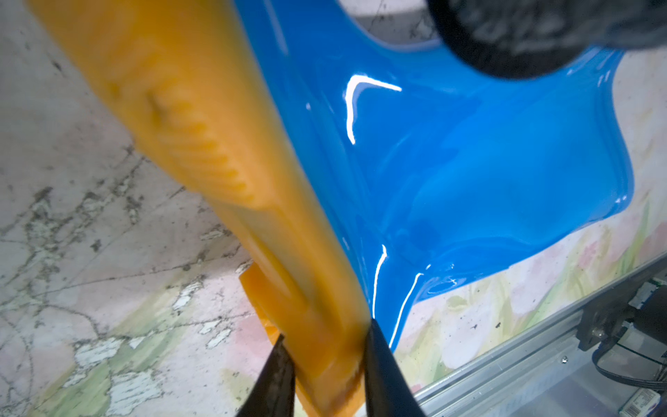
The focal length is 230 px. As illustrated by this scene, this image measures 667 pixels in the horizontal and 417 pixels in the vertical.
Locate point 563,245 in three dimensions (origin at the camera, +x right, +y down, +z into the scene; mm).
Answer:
(216, 36, 214)

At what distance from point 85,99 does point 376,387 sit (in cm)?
12.8

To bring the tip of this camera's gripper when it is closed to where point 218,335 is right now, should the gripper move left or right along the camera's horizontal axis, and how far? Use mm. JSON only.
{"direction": "left", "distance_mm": 60}

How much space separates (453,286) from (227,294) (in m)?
0.16

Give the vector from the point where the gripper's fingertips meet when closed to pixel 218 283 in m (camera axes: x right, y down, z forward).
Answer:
(-0.056, -0.013, 0.022)

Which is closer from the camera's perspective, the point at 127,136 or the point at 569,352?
the point at 127,136

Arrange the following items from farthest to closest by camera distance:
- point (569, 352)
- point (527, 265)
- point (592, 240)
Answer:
point (569, 352), point (592, 240), point (527, 265)

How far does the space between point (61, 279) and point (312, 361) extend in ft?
0.35

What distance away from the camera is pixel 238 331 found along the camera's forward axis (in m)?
0.13

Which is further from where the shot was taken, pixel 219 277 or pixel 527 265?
pixel 527 265

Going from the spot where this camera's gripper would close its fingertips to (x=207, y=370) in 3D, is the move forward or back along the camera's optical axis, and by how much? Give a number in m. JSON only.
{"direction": "forward", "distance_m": 0.037}

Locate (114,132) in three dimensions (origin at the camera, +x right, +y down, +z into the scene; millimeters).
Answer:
(-79, -24, 86)

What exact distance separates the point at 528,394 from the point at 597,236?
0.21 meters

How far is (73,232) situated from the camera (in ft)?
0.30

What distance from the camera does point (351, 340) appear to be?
77 mm

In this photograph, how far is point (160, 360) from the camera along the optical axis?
0.12 m

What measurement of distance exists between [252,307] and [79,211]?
82 millimetres

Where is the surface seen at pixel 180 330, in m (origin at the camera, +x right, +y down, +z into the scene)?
(-0.076, 0.061, 0.119)

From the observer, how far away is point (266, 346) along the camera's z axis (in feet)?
0.46

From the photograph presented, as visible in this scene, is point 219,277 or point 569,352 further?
point 569,352

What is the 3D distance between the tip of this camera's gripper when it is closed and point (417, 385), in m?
0.17

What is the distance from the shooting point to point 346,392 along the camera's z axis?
82 mm

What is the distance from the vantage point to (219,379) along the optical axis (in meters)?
0.14

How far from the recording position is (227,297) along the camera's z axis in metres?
0.12

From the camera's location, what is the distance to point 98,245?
0.10 meters

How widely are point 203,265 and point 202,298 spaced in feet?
0.06

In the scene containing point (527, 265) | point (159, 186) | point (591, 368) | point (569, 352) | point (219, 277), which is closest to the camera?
point (159, 186)
